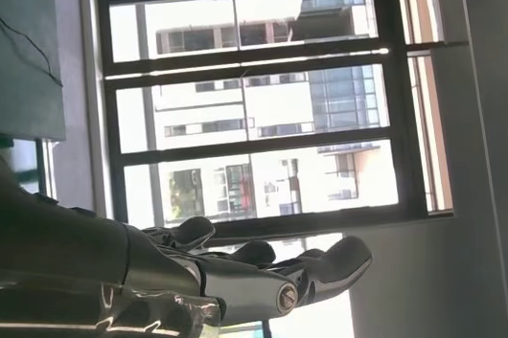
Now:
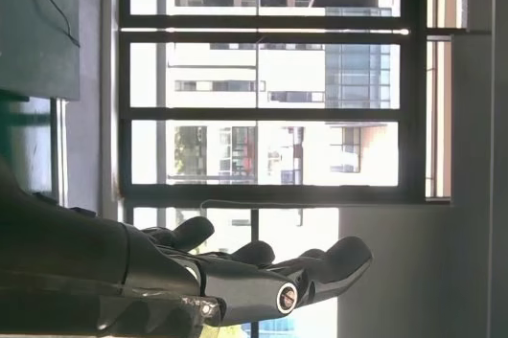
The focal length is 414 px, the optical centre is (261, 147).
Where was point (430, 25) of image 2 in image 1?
[408, 42]
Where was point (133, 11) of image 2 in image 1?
[116, 59]
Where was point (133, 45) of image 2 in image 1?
[119, 92]
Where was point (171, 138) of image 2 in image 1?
[165, 183]
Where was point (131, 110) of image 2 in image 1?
[123, 157]
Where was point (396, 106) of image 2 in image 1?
[386, 125]
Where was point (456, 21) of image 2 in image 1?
[433, 35]
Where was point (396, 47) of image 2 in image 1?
[378, 66]
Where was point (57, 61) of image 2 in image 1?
[40, 101]
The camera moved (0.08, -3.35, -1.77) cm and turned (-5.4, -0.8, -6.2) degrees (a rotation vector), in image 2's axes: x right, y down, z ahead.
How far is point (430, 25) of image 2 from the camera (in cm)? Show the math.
In image 1: (408, 42)
Lens distortion: small
With the camera's turn undone = (408, 42) rotated by (5.4, 0.8, 6.2) degrees = (432, 16)
Disparity in y = 16 - 25 = -9 px, too small to triangulate
Depth ≈ 200.9 cm
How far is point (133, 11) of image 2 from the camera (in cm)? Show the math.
In image 1: (116, 59)
Lens distortion: small
With the camera's turn undone = (116, 59) rotated by (5.4, 0.8, 6.2) degrees = (131, 2)
Disparity in y = 2 - 11 = -9 px, too small to triangulate
Depth ≈ 212.7 cm
